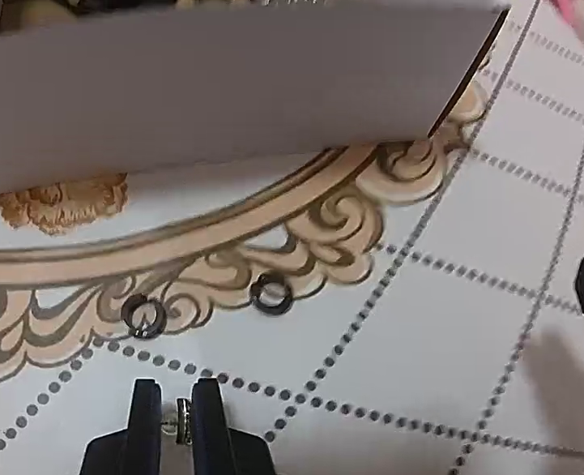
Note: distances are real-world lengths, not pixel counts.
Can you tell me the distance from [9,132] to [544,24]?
309 mm

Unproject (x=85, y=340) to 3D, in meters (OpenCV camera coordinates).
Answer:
(-0.060, 0.031, 0.135)

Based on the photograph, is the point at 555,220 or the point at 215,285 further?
the point at 555,220

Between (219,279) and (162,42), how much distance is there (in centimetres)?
7.3

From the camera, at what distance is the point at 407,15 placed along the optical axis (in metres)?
0.131

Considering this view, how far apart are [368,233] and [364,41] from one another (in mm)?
65

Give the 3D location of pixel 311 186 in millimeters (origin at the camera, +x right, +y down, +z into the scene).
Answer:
(7, -18, 175)

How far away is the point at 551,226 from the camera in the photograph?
19.5cm

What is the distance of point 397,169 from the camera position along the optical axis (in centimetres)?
18.8

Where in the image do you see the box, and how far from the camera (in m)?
(201, 101), 0.140 m

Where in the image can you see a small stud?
(181, 420)

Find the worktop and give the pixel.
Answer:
(409, 361)

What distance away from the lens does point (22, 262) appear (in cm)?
14.1

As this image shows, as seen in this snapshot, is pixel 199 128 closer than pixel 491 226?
Yes

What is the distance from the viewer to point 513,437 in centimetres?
15.1

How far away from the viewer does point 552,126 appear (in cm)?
22.5

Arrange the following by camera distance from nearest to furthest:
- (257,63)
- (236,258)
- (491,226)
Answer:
(257,63) < (236,258) < (491,226)

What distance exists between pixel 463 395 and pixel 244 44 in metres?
0.127

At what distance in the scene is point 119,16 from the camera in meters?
0.103

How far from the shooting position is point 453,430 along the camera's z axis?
0.486ft
